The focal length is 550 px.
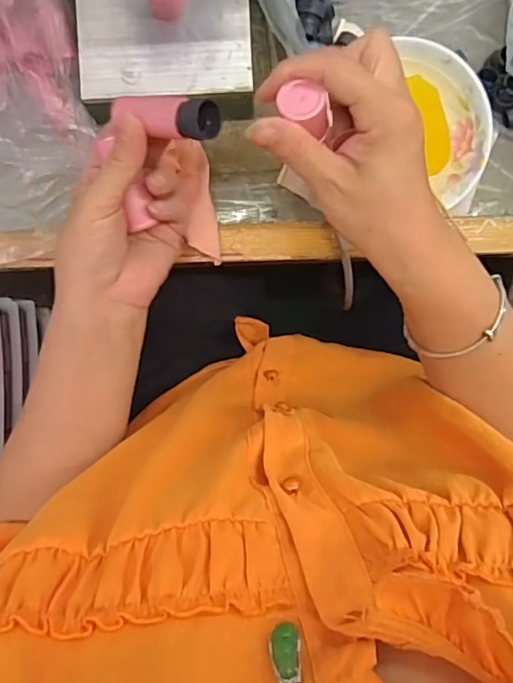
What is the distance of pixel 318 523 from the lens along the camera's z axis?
10.01 inches

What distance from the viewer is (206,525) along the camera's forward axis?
0.24 meters

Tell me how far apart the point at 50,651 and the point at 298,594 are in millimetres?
96

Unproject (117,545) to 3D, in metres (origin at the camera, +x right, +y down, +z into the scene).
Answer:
(-0.061, 0.089, 0.242)

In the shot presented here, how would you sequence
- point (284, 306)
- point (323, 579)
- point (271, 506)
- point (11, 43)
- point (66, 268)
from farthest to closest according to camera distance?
point (284, 306) → point (11, 43) → point (66, 268) → point (271, 506) → point (323, 579)

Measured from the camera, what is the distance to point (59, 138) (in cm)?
37.9

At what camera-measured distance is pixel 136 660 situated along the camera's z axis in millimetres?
197

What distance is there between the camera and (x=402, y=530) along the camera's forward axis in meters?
0.23

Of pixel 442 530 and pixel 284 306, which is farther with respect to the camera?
pixel 284 306

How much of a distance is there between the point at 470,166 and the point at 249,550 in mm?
332

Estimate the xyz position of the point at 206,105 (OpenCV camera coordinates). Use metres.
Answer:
(-0.026, -0.121, 0.283)

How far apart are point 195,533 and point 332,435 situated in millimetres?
145

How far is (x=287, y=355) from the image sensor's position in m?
0.46

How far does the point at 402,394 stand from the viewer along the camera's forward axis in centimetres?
43.6

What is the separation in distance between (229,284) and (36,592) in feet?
1.14

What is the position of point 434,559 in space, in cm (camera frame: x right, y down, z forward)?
(7.0, 8.6, 22.1)

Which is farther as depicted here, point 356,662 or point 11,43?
point 11,43

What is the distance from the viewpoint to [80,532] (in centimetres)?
25.2

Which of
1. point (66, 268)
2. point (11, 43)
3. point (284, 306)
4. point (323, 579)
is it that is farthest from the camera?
point (284, 306)

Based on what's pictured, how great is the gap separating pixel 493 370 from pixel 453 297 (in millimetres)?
54

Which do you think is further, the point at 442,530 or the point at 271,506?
the point at 271,506

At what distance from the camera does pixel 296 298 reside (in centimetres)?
62.9

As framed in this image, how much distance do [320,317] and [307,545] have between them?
16.41 inches
